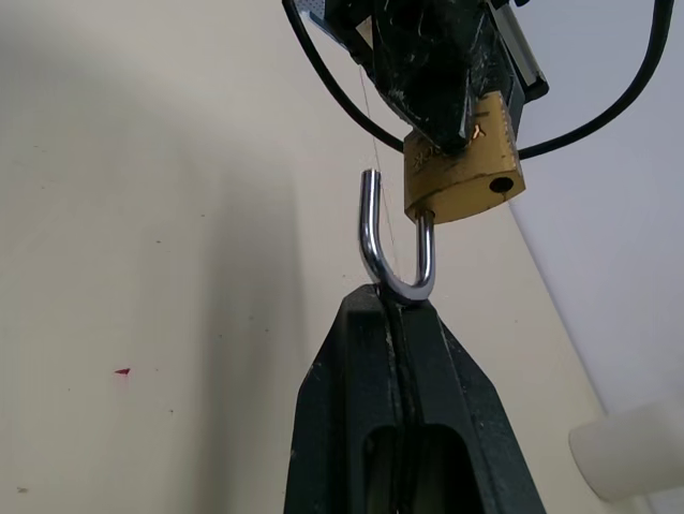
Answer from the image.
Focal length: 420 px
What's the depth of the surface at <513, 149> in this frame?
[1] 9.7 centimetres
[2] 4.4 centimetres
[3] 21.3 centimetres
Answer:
[1]
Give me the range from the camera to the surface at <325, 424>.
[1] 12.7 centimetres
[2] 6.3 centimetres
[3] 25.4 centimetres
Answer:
[2]
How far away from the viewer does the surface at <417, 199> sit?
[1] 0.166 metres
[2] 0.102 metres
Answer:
[2]
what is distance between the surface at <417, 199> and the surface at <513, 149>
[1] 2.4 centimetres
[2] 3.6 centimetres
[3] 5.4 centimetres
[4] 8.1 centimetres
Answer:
[1]
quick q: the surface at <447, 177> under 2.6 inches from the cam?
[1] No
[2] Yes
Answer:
[1]
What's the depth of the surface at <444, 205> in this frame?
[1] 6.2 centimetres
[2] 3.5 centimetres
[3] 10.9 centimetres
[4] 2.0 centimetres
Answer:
[3]
